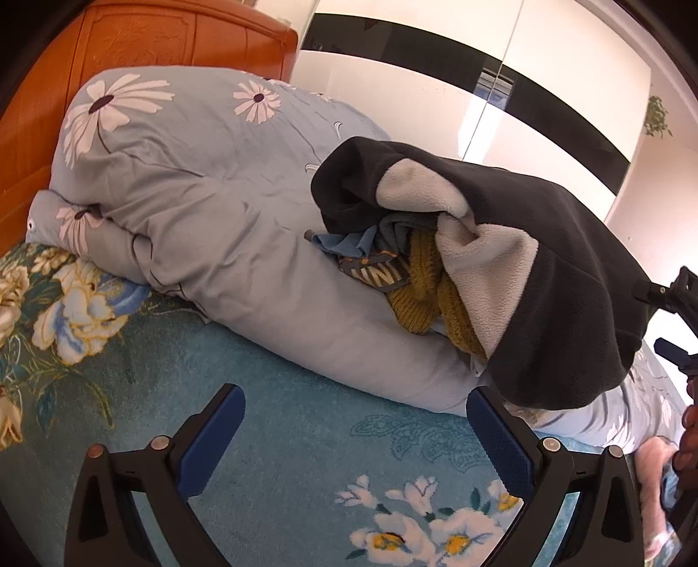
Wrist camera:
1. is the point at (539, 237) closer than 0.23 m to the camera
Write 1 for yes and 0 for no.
1
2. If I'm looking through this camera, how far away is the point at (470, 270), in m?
0.185 m
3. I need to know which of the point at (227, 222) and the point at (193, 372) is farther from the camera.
The point at (227, 222)
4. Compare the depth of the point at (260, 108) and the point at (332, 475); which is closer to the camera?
The point at (332, 475)
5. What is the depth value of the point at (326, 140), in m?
0.646 m
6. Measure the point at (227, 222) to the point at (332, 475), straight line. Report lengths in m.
0.260 m
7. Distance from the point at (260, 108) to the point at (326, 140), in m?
0.230 m
